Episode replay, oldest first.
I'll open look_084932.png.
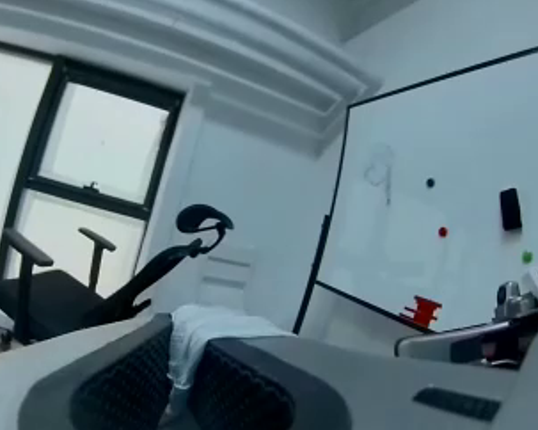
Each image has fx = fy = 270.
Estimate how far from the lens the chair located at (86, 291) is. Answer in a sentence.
In this image, the depth of the chair located at (86, 291) is roughly 110.0 centimetres.
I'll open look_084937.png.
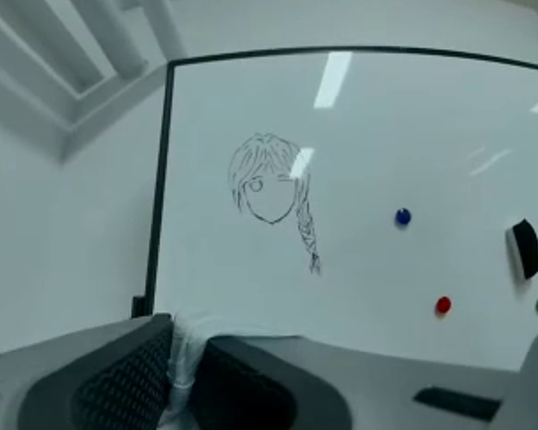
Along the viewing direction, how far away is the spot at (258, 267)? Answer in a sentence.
From the viewpoint of this photo, the spot at (258, 267) is 49.1 centimetres away.
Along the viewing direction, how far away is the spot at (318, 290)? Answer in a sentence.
The estimated depth of the spot at (318, 290) from the camera is 49.1 centimetres.
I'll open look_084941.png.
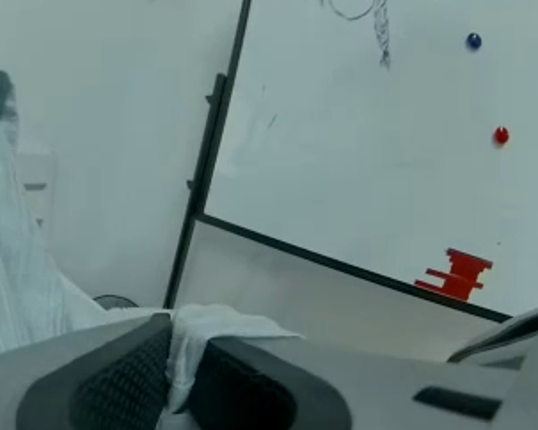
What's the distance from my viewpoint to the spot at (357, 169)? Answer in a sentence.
The depth at the spot at (357, 169) is 52.0 centimetres.
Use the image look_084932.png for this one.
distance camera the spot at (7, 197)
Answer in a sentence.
From where the picture was taken, the spot at (7, 197) is about 115.1 centimetres away.
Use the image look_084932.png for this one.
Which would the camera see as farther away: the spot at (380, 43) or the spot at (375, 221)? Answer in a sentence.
Comparing the spot at (380, 43) with the spot at (375, 221), the object at greater depth is the spot at (380, 43).
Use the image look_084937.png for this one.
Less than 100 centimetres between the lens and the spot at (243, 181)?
Yep.
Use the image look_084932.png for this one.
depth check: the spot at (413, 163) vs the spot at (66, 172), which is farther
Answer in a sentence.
Checking the spot at (413, 163) against the spot at (66, 172), the farther from the camera turns out to be the spot at (66, 172).
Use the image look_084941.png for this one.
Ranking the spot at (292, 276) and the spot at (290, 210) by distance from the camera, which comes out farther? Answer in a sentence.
Seen from the camera, of the spot at (292, 276) and the spot at (290, 210) the further one is the spot at (292, 276).
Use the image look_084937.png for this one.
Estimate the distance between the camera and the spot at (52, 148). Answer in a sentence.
The estimated depth of the spot at (52, 148) from the camera is 76.8 centimetres.
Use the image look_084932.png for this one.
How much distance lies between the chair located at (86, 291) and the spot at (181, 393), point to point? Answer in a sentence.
The distance separating the chair located at (86, 291) and the spot at (181, 393) is roughly 135.6 centimetres.
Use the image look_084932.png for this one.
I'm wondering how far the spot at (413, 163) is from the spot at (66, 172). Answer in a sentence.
The straight-line distance between the spot at (66, 172) and the spot at (413, 163) is 187.1 centimetres.
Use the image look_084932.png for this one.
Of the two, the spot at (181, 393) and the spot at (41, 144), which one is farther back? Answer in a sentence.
Between the spot at (41, 144) and the spot at (181, 393), the one that lies farther from the camera is the spot at (41, 144).
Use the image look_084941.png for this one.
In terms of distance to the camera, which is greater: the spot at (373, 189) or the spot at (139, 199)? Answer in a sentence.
From the camera's viewpoint, the farther of the spot at (373, 189) and the spot at (139, 199) is the spot at (139, 199).
